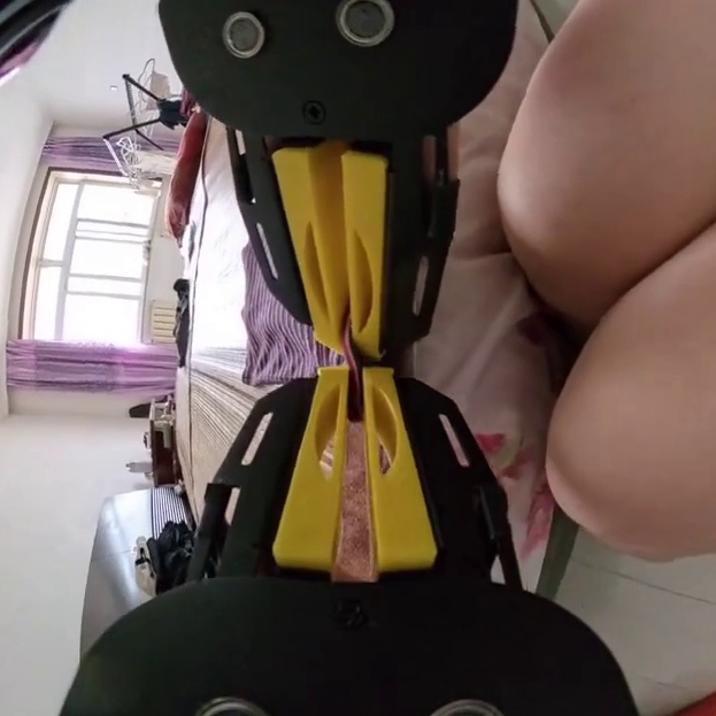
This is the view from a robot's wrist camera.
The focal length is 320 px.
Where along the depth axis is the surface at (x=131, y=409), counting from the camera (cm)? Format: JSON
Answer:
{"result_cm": 336.8}
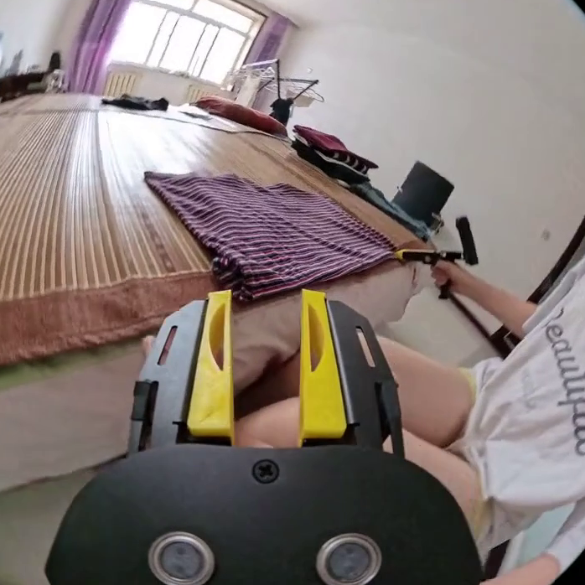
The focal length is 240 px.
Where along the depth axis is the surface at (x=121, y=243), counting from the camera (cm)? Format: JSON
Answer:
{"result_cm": 23.5}
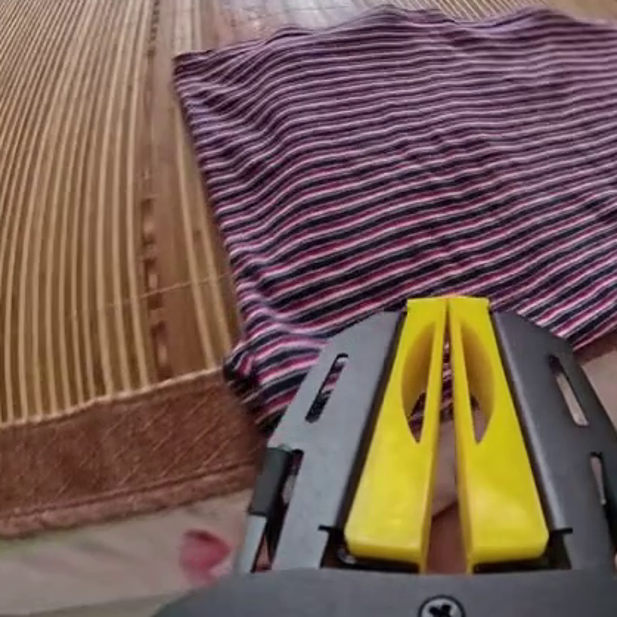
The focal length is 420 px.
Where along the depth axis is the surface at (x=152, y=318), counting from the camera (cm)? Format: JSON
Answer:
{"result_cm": 30.2}
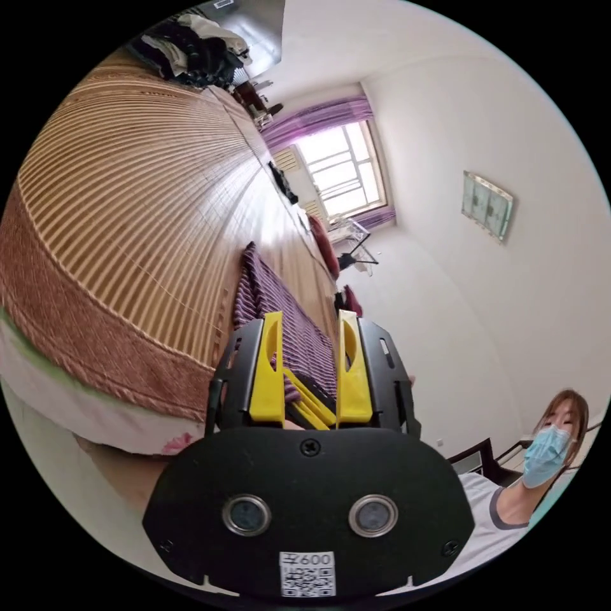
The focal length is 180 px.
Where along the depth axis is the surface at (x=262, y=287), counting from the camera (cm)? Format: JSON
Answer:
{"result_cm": 39.9}
